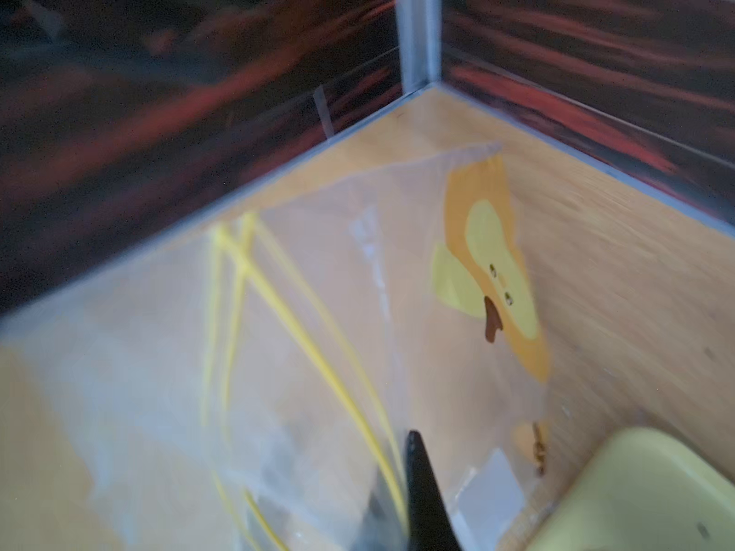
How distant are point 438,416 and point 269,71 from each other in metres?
0.430

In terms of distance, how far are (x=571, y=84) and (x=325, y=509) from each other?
46.9 centimetres

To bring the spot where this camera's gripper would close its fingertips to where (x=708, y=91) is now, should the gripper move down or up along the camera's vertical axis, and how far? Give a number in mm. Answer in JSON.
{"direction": "up", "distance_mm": 203}

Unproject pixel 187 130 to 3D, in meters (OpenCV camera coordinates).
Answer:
(-0.223, -0.170, 0.411)

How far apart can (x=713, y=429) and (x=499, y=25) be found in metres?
0.439

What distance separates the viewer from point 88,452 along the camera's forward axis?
0.295 meters

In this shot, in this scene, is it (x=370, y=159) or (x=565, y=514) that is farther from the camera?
(x=370, y=159)

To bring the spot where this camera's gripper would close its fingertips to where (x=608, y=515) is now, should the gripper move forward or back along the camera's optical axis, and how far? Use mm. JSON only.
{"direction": "forward", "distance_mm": 87}

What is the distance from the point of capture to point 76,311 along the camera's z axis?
397mm

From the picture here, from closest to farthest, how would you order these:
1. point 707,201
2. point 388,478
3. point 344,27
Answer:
1. point 388,478
2. point 707,201
3. point 344,27

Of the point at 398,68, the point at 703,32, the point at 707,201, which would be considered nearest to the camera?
the point at 703,32

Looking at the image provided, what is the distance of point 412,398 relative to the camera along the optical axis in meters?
0.252

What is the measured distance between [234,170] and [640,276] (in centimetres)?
50.2

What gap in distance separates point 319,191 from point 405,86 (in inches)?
9.29

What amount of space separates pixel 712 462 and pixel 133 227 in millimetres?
622

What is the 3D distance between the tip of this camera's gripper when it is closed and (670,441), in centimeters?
22.9

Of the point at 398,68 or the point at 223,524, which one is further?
the point at 398,68

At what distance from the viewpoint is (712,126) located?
25.3 centimetres

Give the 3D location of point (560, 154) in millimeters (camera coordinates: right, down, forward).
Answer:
(242, -142, 362)

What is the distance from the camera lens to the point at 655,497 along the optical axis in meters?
0.180

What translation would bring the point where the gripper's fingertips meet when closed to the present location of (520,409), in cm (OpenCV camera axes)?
(10.8, 4.6, 13.2)

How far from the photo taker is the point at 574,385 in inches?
8.86

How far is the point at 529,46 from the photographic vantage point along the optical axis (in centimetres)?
35.4

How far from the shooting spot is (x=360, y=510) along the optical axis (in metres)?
0.226

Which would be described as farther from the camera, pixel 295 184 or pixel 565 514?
pixel 295 184

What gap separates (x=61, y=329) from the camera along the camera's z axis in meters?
0.385

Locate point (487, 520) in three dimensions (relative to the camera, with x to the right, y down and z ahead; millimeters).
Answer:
(80, 152, 198)
